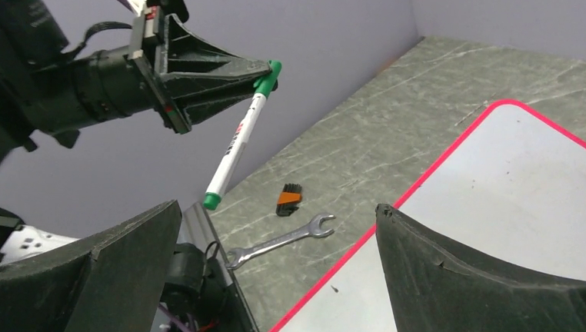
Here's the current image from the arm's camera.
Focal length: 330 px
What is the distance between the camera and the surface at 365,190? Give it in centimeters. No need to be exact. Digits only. 60
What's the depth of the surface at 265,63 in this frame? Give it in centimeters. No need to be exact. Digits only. 27
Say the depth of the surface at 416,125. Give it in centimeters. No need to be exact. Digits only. 65
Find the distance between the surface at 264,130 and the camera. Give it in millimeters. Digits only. 795
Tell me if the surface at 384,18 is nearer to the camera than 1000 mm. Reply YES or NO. YES
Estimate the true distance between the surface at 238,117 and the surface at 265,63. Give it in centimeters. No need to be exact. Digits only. 50
